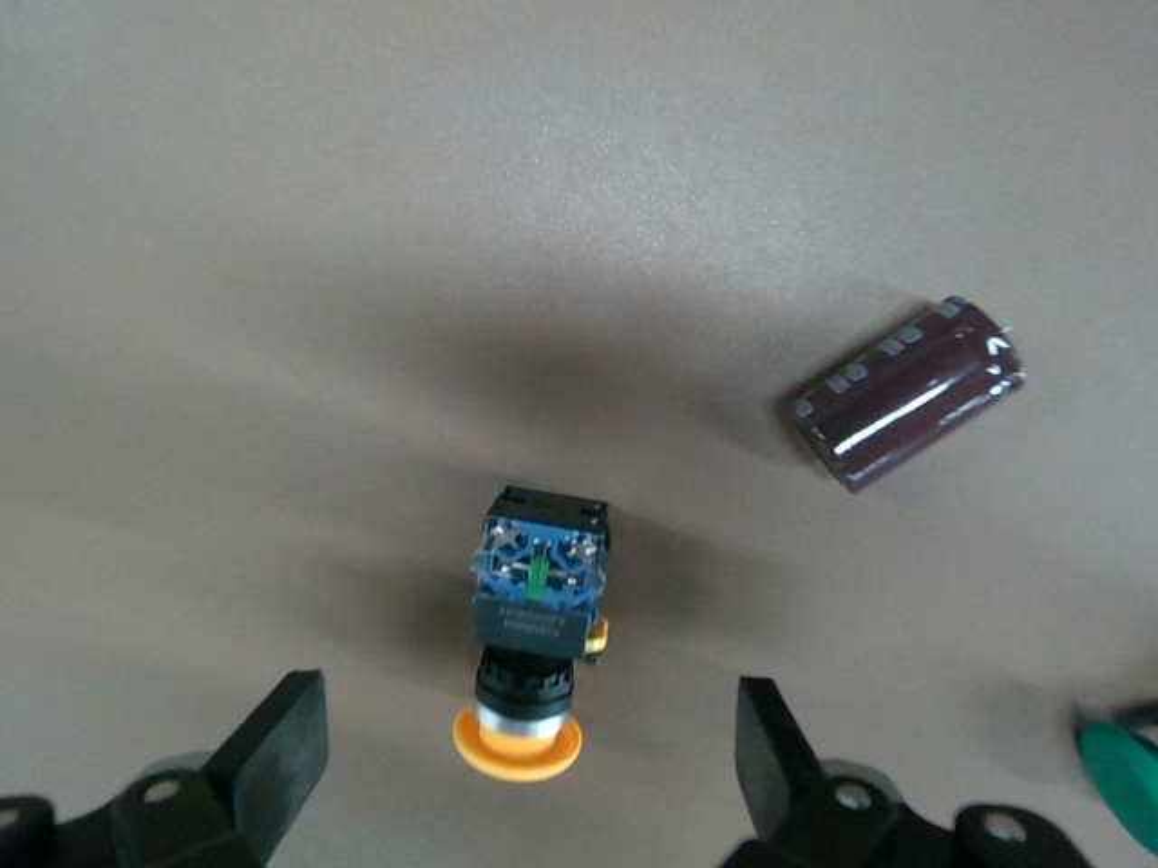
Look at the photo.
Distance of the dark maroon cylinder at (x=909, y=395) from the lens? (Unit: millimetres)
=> approx. 176 mm
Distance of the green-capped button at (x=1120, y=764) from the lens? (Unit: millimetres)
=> approx. 205 mm
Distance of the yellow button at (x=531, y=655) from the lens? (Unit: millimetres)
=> approx. 198 mm
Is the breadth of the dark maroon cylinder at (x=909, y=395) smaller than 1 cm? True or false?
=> false
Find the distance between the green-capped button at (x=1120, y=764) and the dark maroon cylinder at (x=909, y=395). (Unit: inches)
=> approx. 5.3 in
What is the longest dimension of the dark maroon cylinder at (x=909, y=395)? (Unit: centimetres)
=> approx. 5.3 cm
